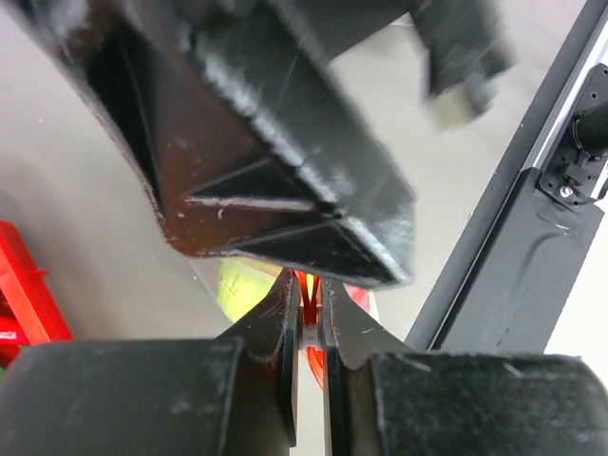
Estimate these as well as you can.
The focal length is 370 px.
* **pixel (5, 261) distance from lens:** 271 mm
* **pixel (427, 186) depth from viewpoint:** 428 mm
* **distance pixel (5, 261) to pixel (427, 186):** 401 mm
* **depth of pixel (364, 49):** 428 mm
* **sensor-to-pixel (188, 218) distance:** 94 mm
